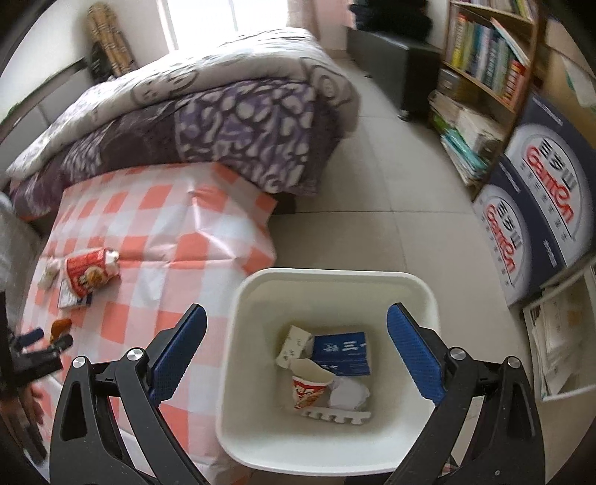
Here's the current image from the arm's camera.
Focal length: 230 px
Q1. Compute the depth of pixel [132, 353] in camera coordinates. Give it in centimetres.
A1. 6.1

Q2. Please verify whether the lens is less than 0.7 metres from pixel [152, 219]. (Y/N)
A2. Y

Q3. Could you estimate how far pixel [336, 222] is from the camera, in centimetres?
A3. 61.8

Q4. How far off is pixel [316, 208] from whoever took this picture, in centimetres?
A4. 64.7

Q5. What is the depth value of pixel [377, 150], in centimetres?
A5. 78.7

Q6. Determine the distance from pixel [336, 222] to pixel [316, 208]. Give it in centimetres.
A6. 7.3

